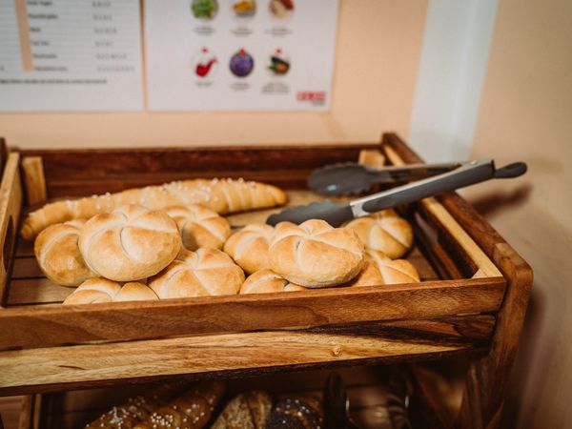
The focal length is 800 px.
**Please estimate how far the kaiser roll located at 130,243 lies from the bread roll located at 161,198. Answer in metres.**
roughly 0.177 m

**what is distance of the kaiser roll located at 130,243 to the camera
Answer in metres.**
roughly 0.780 m

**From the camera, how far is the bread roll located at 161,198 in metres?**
roughly 0.951 m

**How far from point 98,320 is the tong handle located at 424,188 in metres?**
roughly 0.370 m

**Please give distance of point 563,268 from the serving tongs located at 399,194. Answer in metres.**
roughly 0.194 m

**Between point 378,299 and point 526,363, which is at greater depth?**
point 526,363

